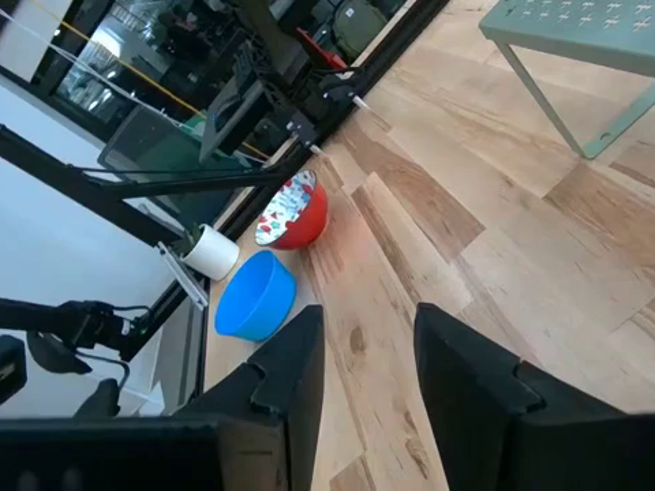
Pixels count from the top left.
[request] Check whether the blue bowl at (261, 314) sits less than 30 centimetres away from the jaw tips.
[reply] no
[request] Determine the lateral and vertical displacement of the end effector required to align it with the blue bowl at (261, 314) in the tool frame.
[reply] left: 9.1 centimetres, down: 20.3 centimetres
